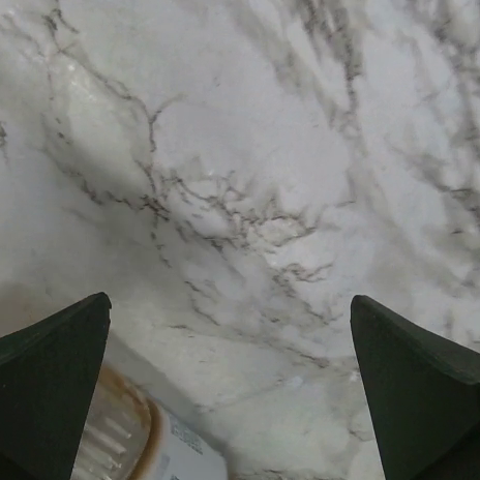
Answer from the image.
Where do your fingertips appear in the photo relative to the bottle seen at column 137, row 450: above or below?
above
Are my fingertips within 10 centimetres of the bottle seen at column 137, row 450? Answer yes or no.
yes
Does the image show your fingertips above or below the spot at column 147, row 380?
above
